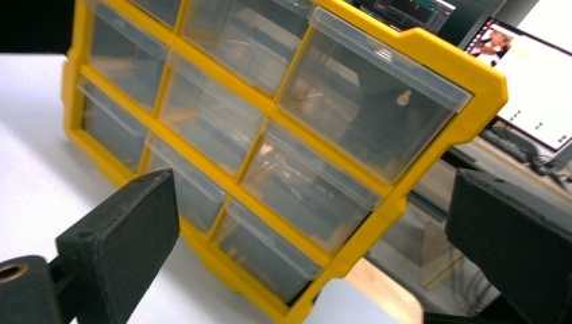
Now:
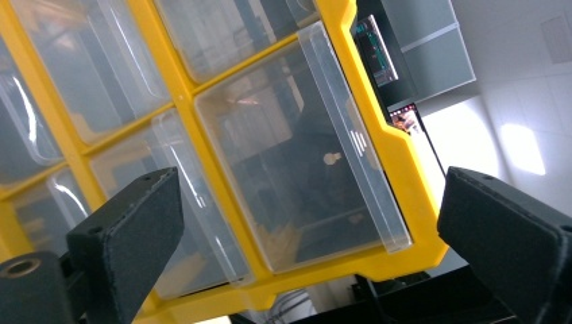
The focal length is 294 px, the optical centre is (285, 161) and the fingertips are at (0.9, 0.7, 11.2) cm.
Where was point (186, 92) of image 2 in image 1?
[272, 107]
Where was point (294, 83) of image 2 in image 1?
[336, 62]
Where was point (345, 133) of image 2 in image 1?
[376, 58]
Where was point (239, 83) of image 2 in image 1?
[297, 83]
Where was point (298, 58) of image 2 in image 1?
[324, 39]
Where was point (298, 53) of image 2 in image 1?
[320, 35]
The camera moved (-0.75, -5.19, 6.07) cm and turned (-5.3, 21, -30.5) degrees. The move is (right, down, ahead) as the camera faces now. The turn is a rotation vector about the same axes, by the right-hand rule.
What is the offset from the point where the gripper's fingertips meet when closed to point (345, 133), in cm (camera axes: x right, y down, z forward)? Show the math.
In image 1: (376, 58)
Lens distortion: small
With the camera's turn undone = (376, 58) rotated by (5.3, -21, 30.5) degrees = (316, 67)
Shift in y = 67 - 133 = -66 px
Pixels from centre = 67 - 161 = -94 px
Depth = (focal length × move down - pixels from centre × move ahead) / shift = (294 × (-5.19) - (-94) × 6.07) / (-66) = (-1525.86 - (-570.58)) / (-66) = -955.28 / (-66) = 14.5 cm
Right of the camera = (x - centre x) × depth / focal length = (345 - 285) × 14.5 / 294 = 3.0 cm
Down from the camera = (y - centre y) × depth / focal length = (133 - 161) × 14.5 / 294 = -1.4 cm
From the fingertips = (right, down, depth) - fingertips = (3.0, -1.4, 14.5) - (0.9, 0.7, 11.2) = (2.1, -2.1, 3.3) cm
Between the fingers? no
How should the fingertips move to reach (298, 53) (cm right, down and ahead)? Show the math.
In image 1: (320, 35)
Lens distortion: small
With the camera's turn undone = (320, 35) rotated by (5.3, -21, 30.5) degrees = (284, 13)
Shift in y = 13 - 53 = -40 px
Pixels from centre = 13 - 161 = -148 px
Depth = (focal length × move down - pixels from centre × move ahead) / shift = (294 × (-5.19) - (-148) × 6.07) / (-40) = (-1525.86 - (-898.36)) / (-40) = -627.5 / (-40) = 15.7 cm
Right of the camera = (x - centre x) × depth / focal length = (298 - 285) × 15.7 / 294 = 0.7 cm
Down from the camera = (y - centre y) × depth / focal length = (53 - 161) × 15.7 / 294 = -5.8 cm
From the fingertips = (right, down, depth) - fingertips = (0.7, -5.8, 15.7) - (0.9, 0.7, 11.2) = (-0.2, -6.5, 4.5) cm
Between the fingers? no
